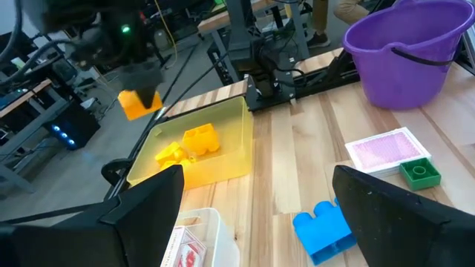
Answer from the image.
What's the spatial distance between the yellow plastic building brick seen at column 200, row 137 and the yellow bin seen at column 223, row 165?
4.3 inches
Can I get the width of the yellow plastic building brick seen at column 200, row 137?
2.8 inches
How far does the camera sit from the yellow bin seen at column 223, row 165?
17.1 inches
